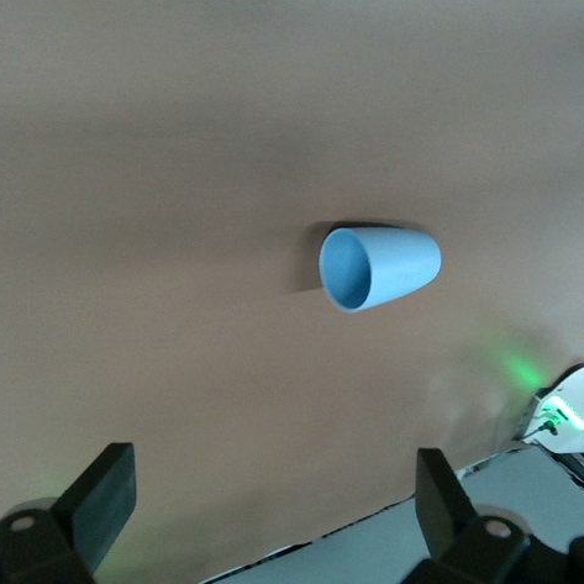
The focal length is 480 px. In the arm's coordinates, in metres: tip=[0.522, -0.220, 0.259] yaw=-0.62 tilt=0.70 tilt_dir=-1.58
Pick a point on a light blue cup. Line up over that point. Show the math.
Light blue cup: at (408, 262)
Spot straight below the gripper: (135, 188)
Gap right in the image ≈ 0.218 m
Gap up in the image ≈ -0.099 m
Image right, in the arm's axes = (cos(yaw), sin(yaw)) = (cos(-0.62), sin(-0.62)) = (0.814, -0.581)
Image up, in the arm's axes = (-sin(yaw), cos(yaw)) = (0.581, 0.814)
Move = gap right × image right + gap up × image up = 0.218 × (0.814, -0.581) + (-0.099) × (0.581, 0.814) = (0.120, -0.207) m
New position = tip + move = (0.522, -0.220) + (0.120, -0.207) = (0.642, -0.427) m
Distance to move = √(0.120² + (-0.207)²) = 0.239 m
Lined up before the move (within 0.02 m)? 0.239 ≥ 0.02, so no
